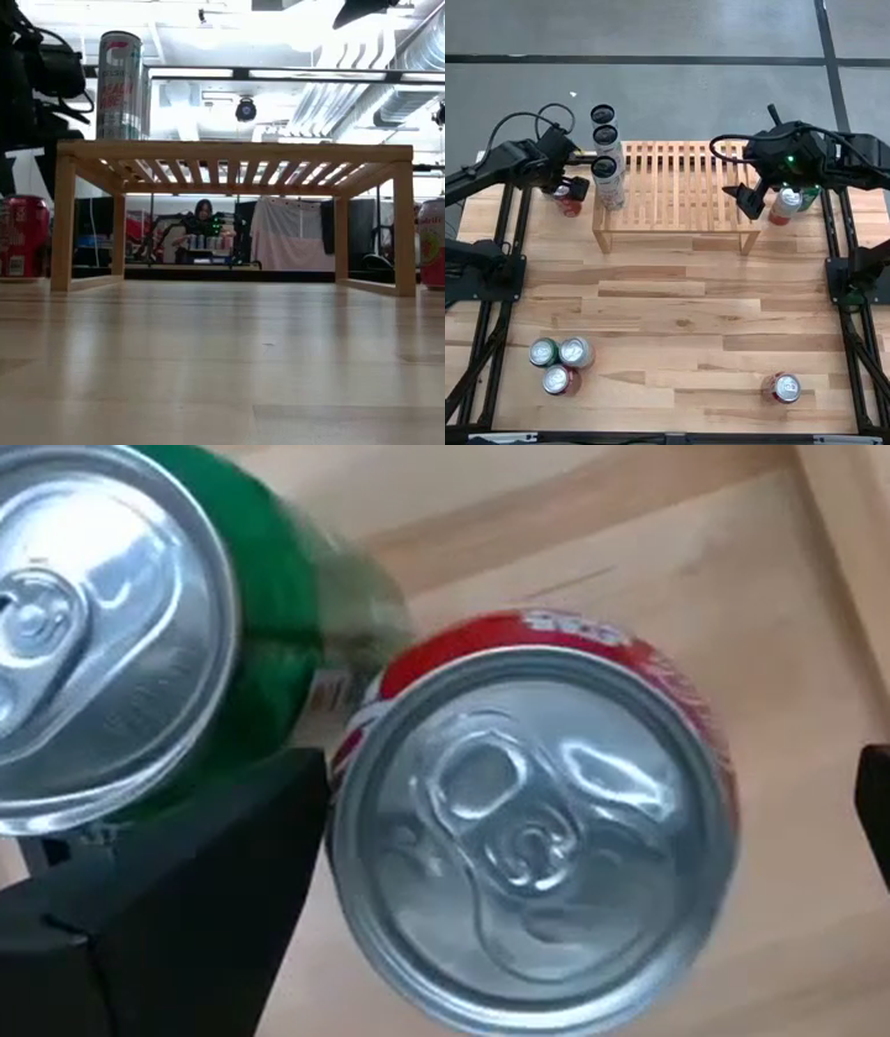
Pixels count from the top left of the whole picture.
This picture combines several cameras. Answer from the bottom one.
**Question:** Does the end effector have to travel left to line up with the green can near (40, 630)?
A: Yes
B: No
**Answer:** A

**Question:** How do I get my jaws over to the red can near (532, 836)? Need all three directions. A rough figure will do.
**Answer:** 1 cm left; 0 cm down; 1 cm back

**Question:** In the image, to point at the green can near (40, 630), up or down for the end effector?
A: down
B: up
**Answer:** B

